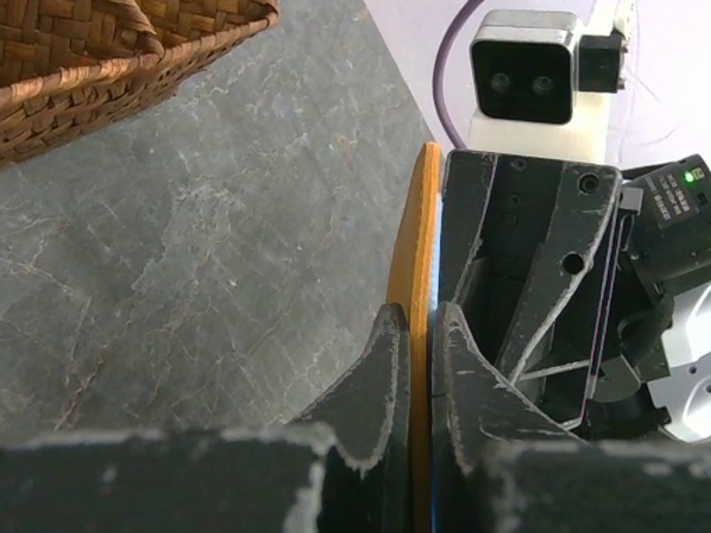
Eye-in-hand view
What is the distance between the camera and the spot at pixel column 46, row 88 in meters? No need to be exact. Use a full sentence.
In this image, the depth of the spot at pixel column 46, row 88 is roughly 0.17 metres.
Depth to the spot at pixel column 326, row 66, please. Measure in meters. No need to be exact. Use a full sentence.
The camera is separated from the spot at pixel column 326, row 66 by 0.52 metres.
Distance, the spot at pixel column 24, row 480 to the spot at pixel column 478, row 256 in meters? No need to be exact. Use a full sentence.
The distance separating the spot at pixel column 24, row 480 and the spot at pixel column 478, row 256 is roughly 0.20 metres.
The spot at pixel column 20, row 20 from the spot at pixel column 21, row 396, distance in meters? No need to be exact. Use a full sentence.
From the spot at pixel column 20, row 20 to the spot at pixel column 21, row 396 it is 0.13 metres.
